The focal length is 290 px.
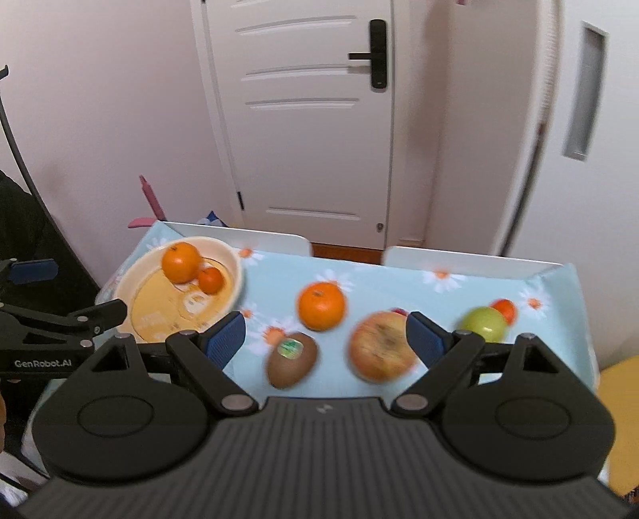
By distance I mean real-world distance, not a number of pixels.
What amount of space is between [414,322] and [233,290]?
0.908 ft

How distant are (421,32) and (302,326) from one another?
106.5 cm

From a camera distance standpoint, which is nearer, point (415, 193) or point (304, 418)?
point (304, 418)

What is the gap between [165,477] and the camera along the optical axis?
3.3 centimetres

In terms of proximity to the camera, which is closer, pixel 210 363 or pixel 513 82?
pixel 210 363

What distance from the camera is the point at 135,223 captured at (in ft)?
2.060

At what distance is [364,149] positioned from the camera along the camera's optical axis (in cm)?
121.4

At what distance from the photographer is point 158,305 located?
1.226ft

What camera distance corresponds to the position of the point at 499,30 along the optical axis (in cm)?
33.0

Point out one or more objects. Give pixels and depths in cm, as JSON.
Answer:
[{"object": "table", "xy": [376, 276], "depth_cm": 40.2}, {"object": "kiwi", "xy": [292, 361], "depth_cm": 27.7}, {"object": "loose orange", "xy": [322, 306], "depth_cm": 32.4}, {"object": "green apple", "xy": [483, 323], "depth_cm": 27.7}]

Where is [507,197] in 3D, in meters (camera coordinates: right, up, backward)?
(0.277, 0.071, -0.382)

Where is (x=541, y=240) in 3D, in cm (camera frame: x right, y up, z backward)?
(36.5, 0.7, -39.9)

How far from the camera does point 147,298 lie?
15.10 inches

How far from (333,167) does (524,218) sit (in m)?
1.004

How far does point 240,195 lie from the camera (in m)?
1.531

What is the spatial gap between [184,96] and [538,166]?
1253 mm

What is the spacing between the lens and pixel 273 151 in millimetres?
1320
